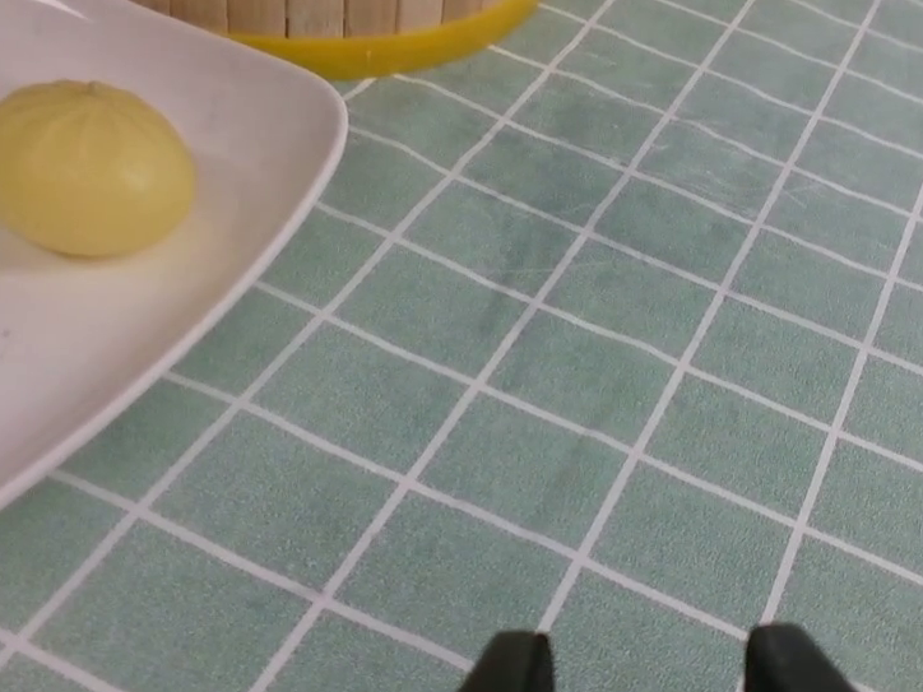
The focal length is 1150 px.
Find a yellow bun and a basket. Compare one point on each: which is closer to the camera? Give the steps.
Yellow bun: at (80, 157), depth ~ 29.2 cm
Basket: at (357, 4), depth ~ 38.7 cm
Depths: 29.2 < 38.7
Closer to the camera: yellow bun
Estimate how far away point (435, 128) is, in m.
0.396
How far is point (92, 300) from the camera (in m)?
0.307
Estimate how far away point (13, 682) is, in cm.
24.0
